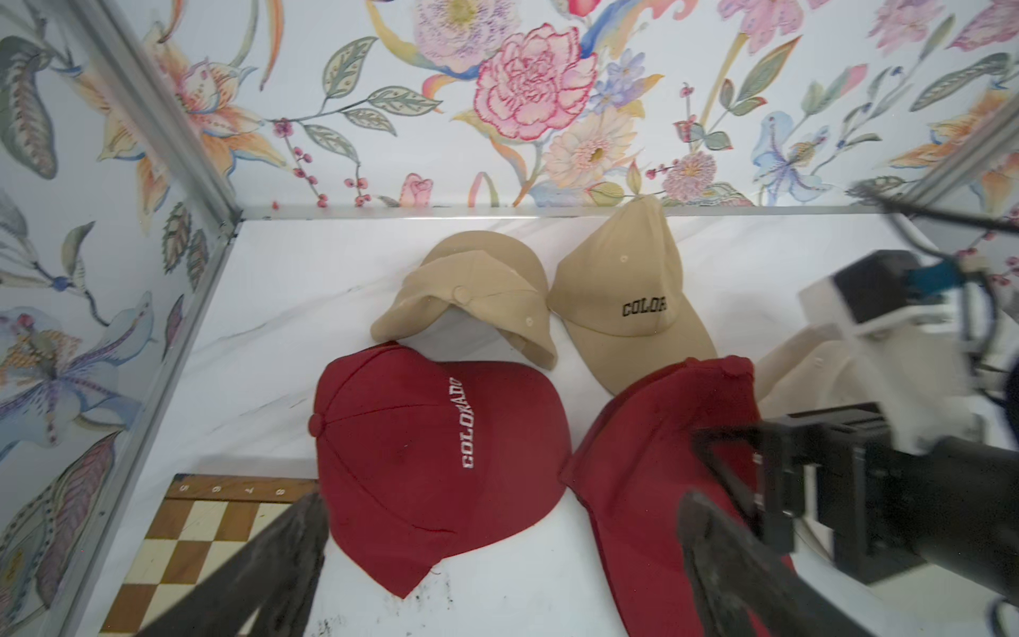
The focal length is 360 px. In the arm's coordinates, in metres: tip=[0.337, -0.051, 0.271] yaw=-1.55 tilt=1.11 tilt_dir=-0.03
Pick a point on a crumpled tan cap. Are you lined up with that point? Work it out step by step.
Crumpled tan cap: pixel (473, 291)
Going straight down, the gripper lands at: (476, 570)
Gap right in the picture ~ -0.014 m
Gap up in the picture ~ 0.190 m
Picture right, in the arm's axes = (cos(yaw), sin(yaw)) = (cos(-1.55), sin(-1.55)) = (0.021, -1.000)
Picture up, in the arm's axes = (-sin(yaw), cos(yaw)) = (1.000, 0.021)
Move = gap right * picture right + gap up * picture up = -0.014 * (0.021, -1.000) + 0.190 * (1.000, 0.021) = (0.190, 0.018) m
Goal = tip + move = (0.337, -0.051) + (0.190, 0.018) = (0.527, -0.033) m
Length of the move = sqrt(0.190**2 + 0.018**2) = 0.191 m
Lined up (within 0.02 m)? 0.191 >= 0.02, so no
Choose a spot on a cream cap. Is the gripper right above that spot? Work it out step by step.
Cream cap: pixel (795, 370)
Going straight down, the gripper lands at: (476, 570)
Gap right in the picture ~ 0.312 m
Gap up in the picture ~ 0.153 m
Picture right, in the arm's axes = (cos(yaw), sin(yaw)) = (cos(-1.55), sin(-1.55)) = (0.021, -1.000)
Picture up, in the arm's axes = (-sin(yaw), cos(yaw)) = (1.000, 0.021)
Move = gap right * picture right + gap up * picture up = 0.312 * (0.021, -1.000) + 0.153 * (1.000, 0.021) = (0.160, -0.309) m
Goal = tip + move = (0.337, -0.051) + (0.160, -0.309) = (0.497, -0.360) m
Length of the move = sqrt(0.160**2 + (-0.309)**2) = 0.348 m
Lined up (within 0.02 m)? 0.348 >= 0.02, so no
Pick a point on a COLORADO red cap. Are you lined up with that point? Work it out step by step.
COLORADO red cap: pixel (419, 442)
Going straight down, the gripper lands at: (476, 570)
Gap right in the picture ~ -0.048 m
Gap up in the picture ~ 0.070 m
Picture right, in the arm's axes = (cos(yaw), sin(yaw)) = (cos(-1.55), sin(-1.55)) = (0.021, -1.000)
Picture up, in the arm's axes = (-sin(yaw), cos(yaw)) = (1.000, 0.021)
Move = gap right * picture right + gap up * picture up = -0.048 * (0.021, -1.000) + 0.070 * (1.000, 0.021) = (0.069, 0.049) m
Goal = tip + move = (0.337, -0.051) + (0.069, 0.049) = (0.406, -0.002) m
Length of the move = sqrt(0.069**2 + 0.049**2) = 0.085 m
Lined up (within 0.02 m)? 0.085 >= 0.02, so no
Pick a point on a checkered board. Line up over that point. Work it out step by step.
Checkered board: pixel (187, 530)
Going straight down, the gripper lands at: (476, 570)
Gap right in the picture ~ -0.223 m
Gap up in the picture ~ 0.023 m
Picture right, in the arm's axes = (cos(yaw), sin(yaw)) = (cos(-1.55), sin(-1.55)) = (0.021, -1.000)
Picture up, in the arm's axes = (-sin(yaw), cos(yaw)) = (1.000, 0.021)
Move = gap right * picture right + gap up * picture up = -0.223 * (0.021, -1.000) + 0.023 * (1.000, 0.021) = (0.018, 0.223) m
Goal = tip + move = (0.337, -0.051) + (0.018, 0.223) = (0.355, 0.172) m
Length of the move = sqrt(0.018**2 + 0.223**2) = 0.224 m
Lined up before moving (within 0.02 m)? 0.224 >= 0.02, so no
